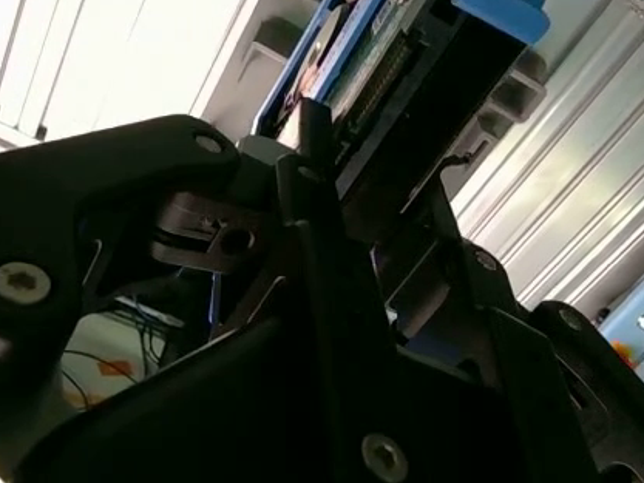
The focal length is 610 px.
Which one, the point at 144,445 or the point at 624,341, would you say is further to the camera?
the point at 624,341

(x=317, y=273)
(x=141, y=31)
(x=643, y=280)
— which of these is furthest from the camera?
(x=643, y=280)

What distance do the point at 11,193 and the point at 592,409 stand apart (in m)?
0.099

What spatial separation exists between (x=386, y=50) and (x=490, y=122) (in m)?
0.340

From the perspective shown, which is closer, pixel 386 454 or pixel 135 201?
pixel 386 454

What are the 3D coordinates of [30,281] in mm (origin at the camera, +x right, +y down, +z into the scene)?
(-34, 5, 70)

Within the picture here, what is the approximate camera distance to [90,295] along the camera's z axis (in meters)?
0.093

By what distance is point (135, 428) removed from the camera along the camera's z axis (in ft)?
0.211

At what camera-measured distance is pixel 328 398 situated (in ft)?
0.234

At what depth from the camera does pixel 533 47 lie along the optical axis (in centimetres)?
43.2

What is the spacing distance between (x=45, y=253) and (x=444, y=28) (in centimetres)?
9.2

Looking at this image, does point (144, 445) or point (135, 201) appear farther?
point (135, 201)

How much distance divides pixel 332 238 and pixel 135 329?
1515mm

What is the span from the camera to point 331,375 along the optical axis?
0.243 ft

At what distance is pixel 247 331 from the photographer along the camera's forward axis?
85 mm

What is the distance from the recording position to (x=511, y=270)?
54.5cm

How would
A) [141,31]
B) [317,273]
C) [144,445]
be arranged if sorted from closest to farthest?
1. [144,445]
2. [317,273]
3. [141,31]

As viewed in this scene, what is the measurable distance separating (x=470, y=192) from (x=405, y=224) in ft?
1.237

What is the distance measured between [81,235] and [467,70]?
86 millimetres

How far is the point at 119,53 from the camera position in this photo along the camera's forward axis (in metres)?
0.445

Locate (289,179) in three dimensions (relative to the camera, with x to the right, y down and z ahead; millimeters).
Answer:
(-6, -11, 109)

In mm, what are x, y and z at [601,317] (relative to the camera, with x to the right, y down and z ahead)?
(251, 68, 556)

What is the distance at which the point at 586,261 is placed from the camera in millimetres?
539
